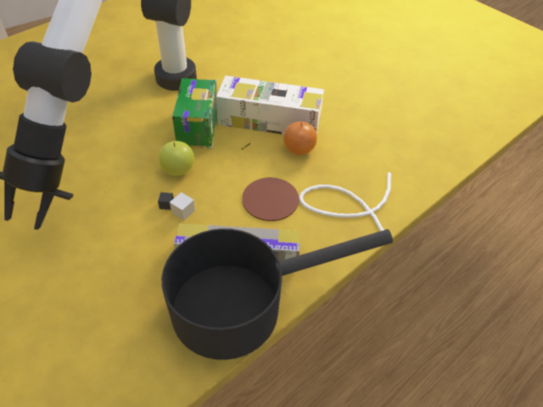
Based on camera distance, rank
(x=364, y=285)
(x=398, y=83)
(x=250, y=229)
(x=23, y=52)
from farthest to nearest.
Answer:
(x=364, y=285) > (x=398, y=83) > (x=250, y=229) > (x=23, y=52)

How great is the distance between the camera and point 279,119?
3.536 feet

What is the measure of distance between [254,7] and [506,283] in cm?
129.6

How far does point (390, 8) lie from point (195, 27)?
0.52 metres

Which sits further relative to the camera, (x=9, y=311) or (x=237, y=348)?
(x=9, y=311)

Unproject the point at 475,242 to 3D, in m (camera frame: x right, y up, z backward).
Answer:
(0.773, -0.146, -2.051)

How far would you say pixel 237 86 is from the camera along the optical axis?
3.575 ft

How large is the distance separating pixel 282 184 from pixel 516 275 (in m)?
1.31

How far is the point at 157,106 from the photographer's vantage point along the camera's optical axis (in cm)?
115.7

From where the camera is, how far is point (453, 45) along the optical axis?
52.66 inches

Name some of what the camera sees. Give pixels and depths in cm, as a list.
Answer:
- box [196, 113]: 102.2 cm

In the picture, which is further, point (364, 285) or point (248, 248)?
point (364, 285)

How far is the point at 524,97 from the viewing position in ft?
3.96

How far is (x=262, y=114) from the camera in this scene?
107.5 cm

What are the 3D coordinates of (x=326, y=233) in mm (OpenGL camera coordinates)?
(95, -52, -938)

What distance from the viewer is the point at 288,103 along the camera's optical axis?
3.463ft

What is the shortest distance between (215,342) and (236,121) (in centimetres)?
51.1

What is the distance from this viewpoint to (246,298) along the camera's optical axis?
0.84m
